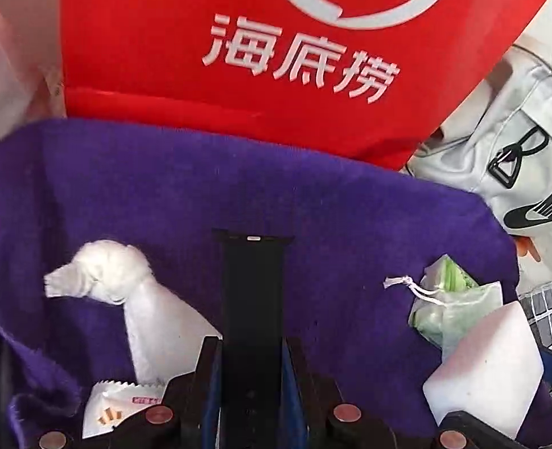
Of point (134, 265) and the purple towel near (171, 205), the one farther from the camera is the purple towel near (171, 205).
The camera depth at point (5, 238) is 10.9 cm.
By my estimate, point (73, 171) is 14.6 cm from the camera.
Of point (344, 427) and point (121, 212), the more distant from the viewpoint is point (121, 212).
Along the camera's viewing axis, point (37, 35) is 12.1 cm out.
The real-world distance between the purple towel near (171, 205) and point (344, 427) is approximately 13.4 cm.
